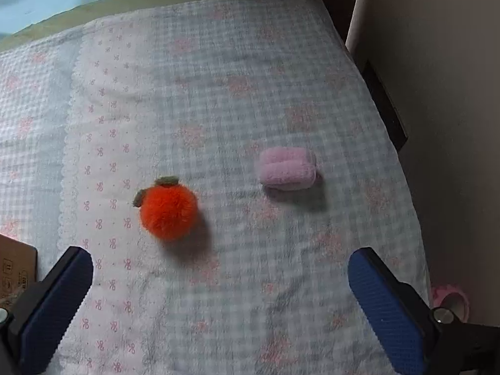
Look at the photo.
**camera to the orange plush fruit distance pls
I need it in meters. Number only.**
0.357

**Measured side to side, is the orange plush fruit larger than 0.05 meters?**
yes

